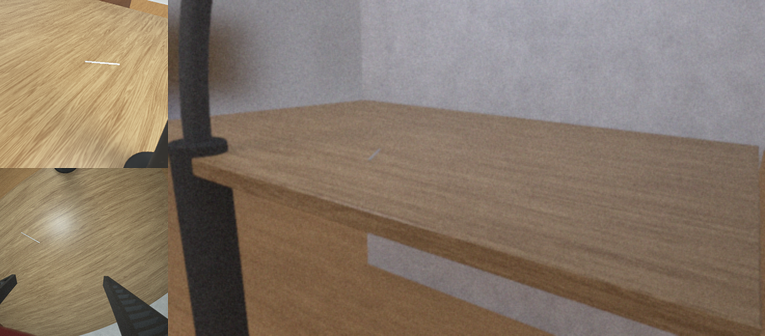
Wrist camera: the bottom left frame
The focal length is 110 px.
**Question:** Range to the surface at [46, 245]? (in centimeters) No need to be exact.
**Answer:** 40 cm.

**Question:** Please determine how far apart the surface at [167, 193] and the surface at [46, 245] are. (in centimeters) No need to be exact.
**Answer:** 56 cm.

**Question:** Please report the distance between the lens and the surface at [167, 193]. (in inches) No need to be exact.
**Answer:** 15 in.

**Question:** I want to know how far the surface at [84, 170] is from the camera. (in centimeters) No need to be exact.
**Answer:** 33 cm.

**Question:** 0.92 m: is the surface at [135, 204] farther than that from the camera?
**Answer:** Nope.

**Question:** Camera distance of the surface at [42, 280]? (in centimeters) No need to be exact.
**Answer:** 44 cm.

